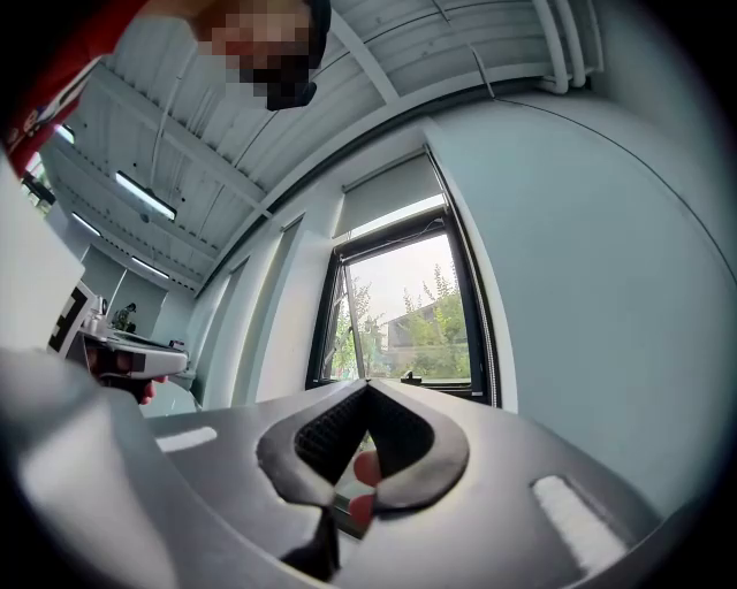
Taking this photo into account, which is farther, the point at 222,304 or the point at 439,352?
the point at 222,304

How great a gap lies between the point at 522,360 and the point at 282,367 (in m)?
0.765

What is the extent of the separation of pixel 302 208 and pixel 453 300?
1587 mm

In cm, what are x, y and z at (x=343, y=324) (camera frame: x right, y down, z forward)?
(-13.6, 17.6, 104.3)

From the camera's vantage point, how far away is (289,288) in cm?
76.3

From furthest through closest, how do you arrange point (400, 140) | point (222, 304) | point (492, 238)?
1. point (222, 304)
2. point (400, 140)
3. point (492, 238)

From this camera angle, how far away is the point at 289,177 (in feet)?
4.570

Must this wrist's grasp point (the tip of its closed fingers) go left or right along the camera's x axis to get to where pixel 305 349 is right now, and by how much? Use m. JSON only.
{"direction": "left", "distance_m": 0.279}

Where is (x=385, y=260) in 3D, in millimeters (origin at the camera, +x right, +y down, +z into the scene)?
(112, -211, 1024)

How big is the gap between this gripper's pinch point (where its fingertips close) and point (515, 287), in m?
0.327

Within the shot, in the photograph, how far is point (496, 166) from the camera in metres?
0.392

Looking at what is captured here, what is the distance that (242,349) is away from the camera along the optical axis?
48.42 inches

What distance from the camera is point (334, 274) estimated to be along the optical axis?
1013mm

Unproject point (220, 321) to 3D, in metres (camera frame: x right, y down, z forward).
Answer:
(-1.977, 0.347, 1.962)

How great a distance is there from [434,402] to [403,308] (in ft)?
2.904

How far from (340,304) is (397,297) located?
0.348 meters

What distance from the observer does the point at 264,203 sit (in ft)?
5.405

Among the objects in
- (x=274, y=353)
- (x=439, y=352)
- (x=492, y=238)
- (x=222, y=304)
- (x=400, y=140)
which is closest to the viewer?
(x=492, y=238)

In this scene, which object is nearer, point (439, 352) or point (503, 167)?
point (503, 167)

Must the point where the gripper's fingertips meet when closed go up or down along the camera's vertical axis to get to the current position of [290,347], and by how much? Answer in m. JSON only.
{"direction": "down", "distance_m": 0.174}

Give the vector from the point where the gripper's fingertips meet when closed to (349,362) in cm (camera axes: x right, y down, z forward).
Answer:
(-9.5, 35.5, 91.7)

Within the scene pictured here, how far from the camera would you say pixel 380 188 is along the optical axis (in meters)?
1.092

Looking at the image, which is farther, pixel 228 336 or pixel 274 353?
pixel 228 336

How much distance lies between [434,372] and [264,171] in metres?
2.359

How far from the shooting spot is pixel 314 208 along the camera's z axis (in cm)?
101.2

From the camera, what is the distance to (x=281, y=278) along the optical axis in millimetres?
786

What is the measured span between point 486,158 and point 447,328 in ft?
2.412
